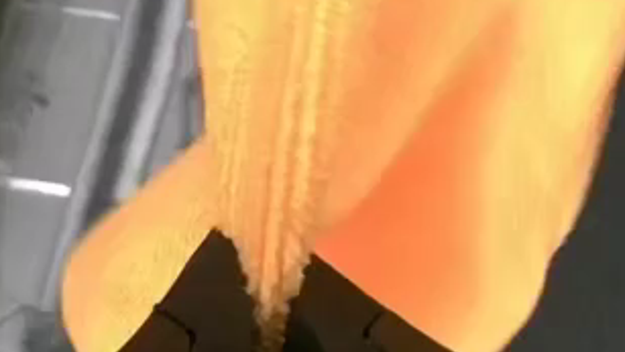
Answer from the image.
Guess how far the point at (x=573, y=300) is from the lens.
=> 26.6 centimeters
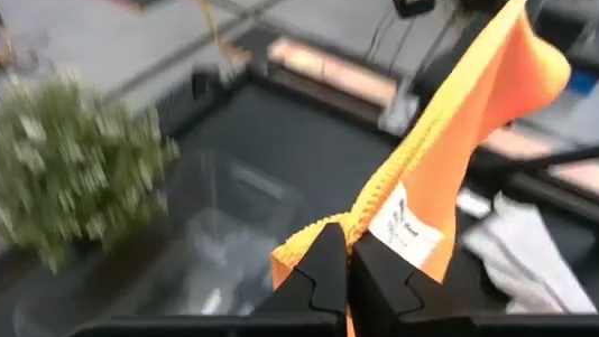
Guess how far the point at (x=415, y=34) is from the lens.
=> 297.8 centimeters
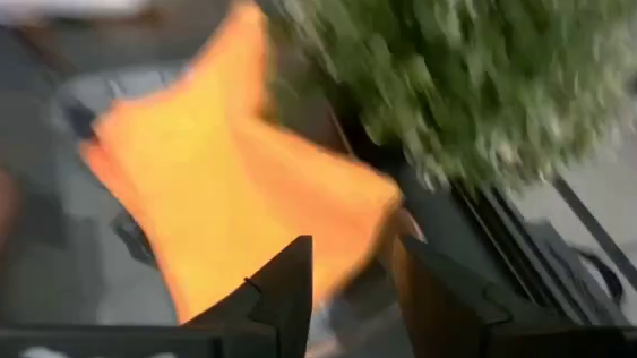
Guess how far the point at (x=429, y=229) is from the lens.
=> 28.1 centimeters
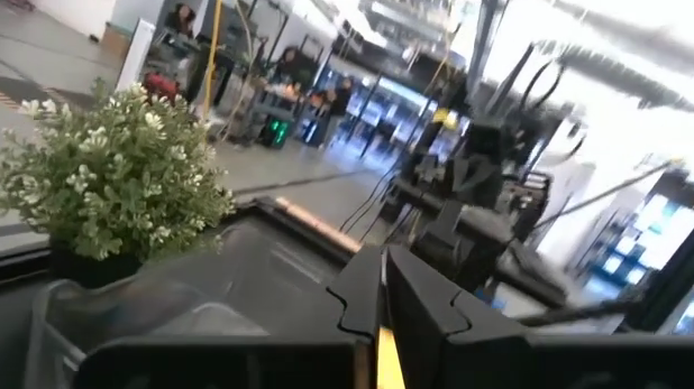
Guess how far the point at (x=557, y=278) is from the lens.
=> 121.9 centimeters
